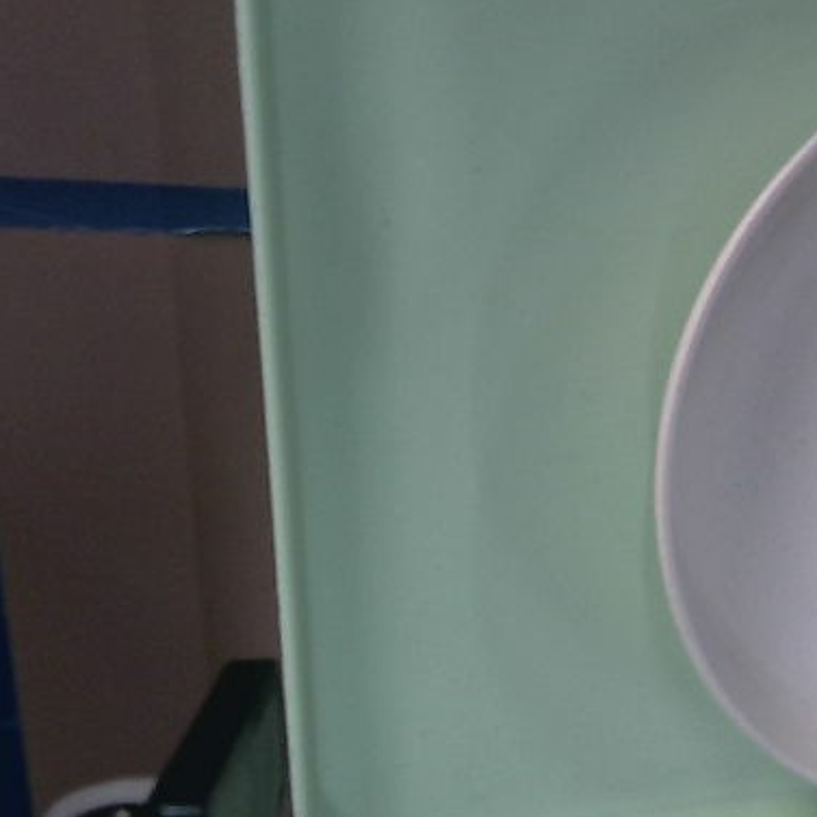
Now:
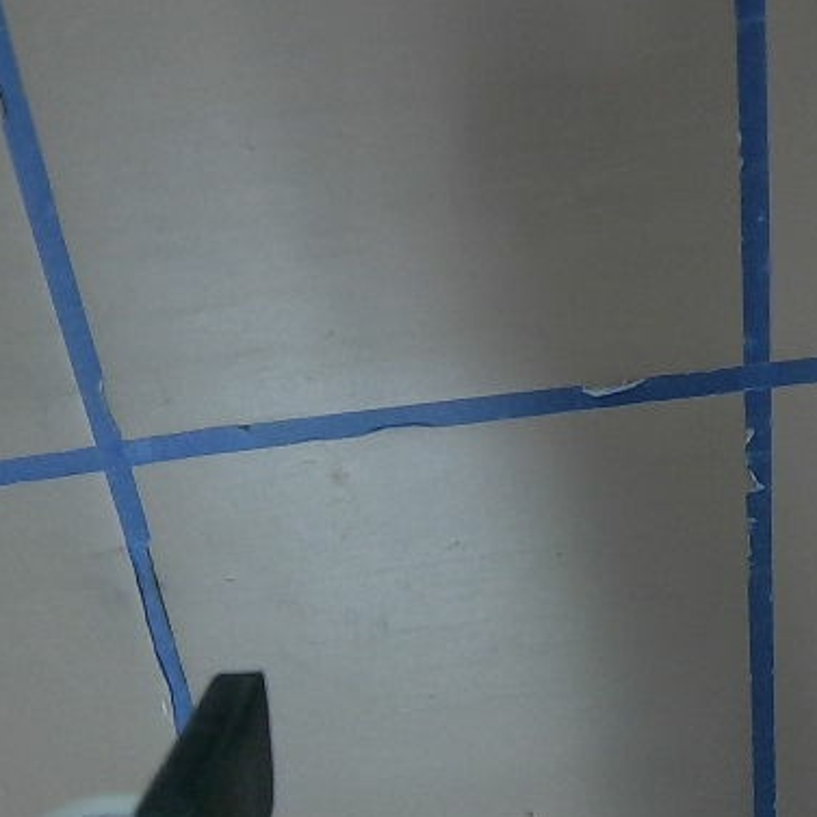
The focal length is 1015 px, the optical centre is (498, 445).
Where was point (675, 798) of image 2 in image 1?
out of view
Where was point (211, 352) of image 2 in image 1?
out of view
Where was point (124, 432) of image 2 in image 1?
out of view
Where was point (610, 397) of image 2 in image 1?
out of view
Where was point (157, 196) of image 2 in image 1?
out of view
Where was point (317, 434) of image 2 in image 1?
out of view
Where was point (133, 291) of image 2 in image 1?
out of view
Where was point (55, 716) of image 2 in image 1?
out of view
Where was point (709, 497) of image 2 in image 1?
out of view
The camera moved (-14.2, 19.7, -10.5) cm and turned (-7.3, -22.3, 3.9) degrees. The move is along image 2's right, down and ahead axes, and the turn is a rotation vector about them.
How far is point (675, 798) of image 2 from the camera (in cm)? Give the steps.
Match in image 1: out of view, so can't triangulate
Depth ≈ 44.3 cm
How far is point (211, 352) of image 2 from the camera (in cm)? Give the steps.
Match in image 1: out of view, so can't triangulate
Depth ≈ 36.2 cm
